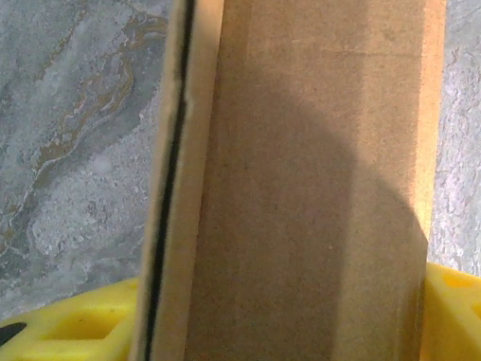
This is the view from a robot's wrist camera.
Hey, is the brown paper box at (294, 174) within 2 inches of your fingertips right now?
yes
